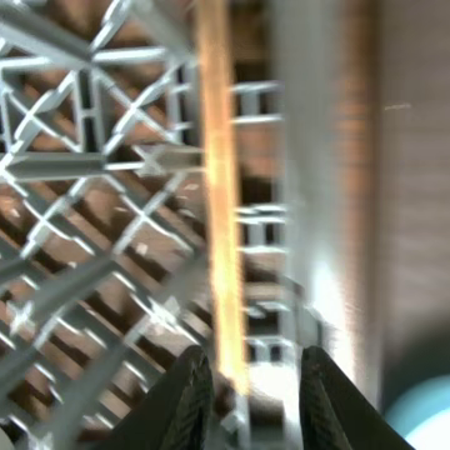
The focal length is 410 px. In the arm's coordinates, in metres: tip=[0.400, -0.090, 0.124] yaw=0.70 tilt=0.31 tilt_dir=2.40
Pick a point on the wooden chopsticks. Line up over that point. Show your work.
Wooden chopsticks: at (220, 225)
Going straight down, the gripper lands at: (256, 258)
Offset right in the image ≈ -0.017 m
Offset up in the image ≈ 0.018 m
Image right, in the arm's axes = (cos(yaw), sin(yaw)) = (cos(0.70), sin(0.70)) = (0.765, 0.644)
Image up, in the arm's axes = (-sin(yaw), cos(yaw)) = (-0.644, 0.765)
Move = offset right × image right + offset up × image up = -0.017 × (0.765, 0.644) + 0.018 × (-0.644, 0.765) = (-0.025, 0.003) m
New position = tip + move = (0.400, -0.090) + (-0.025, 0.003) = (0.375, -0.087) m
Distance to move = √((-0.025)² + 0.003²) = 0.025 m
Already lined up (within 0.02 m)? 0.025 ≥ 0.02, so no
